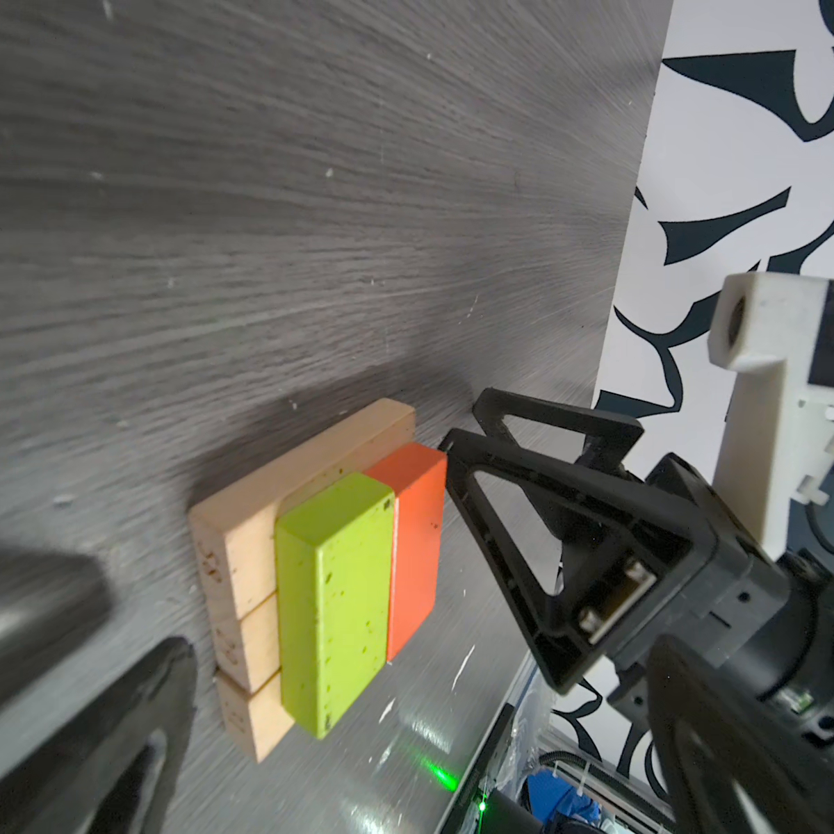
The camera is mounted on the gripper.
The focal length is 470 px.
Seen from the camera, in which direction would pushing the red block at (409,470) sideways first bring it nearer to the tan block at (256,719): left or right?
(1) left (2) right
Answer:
1
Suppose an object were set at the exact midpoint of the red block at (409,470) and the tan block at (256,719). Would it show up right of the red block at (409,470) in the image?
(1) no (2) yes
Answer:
1
